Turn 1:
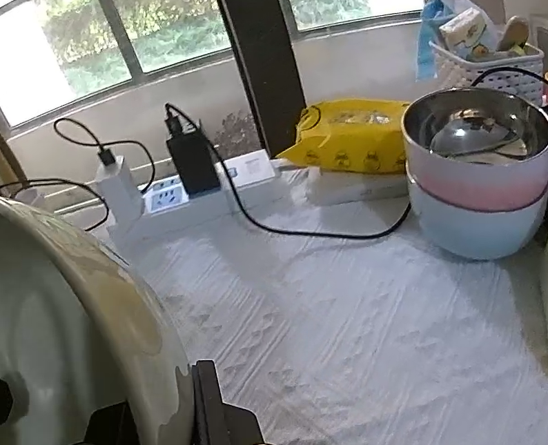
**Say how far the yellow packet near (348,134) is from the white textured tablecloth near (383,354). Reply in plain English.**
Roughly 0.205 m.

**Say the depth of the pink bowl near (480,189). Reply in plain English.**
Depth: 0.249 m.

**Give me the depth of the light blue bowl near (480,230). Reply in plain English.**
0.268 m from the camera.

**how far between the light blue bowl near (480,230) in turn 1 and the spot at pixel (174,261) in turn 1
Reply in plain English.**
Roughly 0.270 m.

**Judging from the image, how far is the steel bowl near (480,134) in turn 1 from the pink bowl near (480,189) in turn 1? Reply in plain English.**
Approximately 0.075 m.

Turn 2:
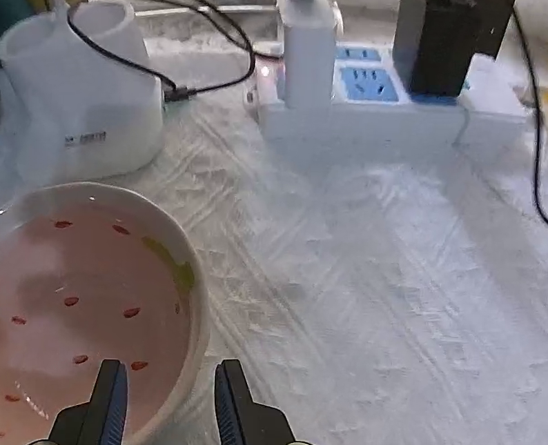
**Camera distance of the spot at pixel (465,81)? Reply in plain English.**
Around 0.262 m.

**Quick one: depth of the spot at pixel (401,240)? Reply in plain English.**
0.223 m from the camera.

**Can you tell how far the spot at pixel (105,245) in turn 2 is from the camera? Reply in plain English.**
Its depth is about 0.177 m.

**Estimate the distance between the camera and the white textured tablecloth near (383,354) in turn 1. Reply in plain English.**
Maybe 0.270 m.

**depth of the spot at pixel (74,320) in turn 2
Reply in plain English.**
Around 0.183 m.

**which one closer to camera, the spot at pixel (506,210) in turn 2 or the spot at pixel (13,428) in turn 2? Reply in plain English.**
It looks like the spot at pixel (13,428) in turn 2 is nearer.

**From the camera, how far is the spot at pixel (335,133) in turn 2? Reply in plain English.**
Estimated at 0.253 m.

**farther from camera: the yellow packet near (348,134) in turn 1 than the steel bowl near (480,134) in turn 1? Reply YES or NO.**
YES

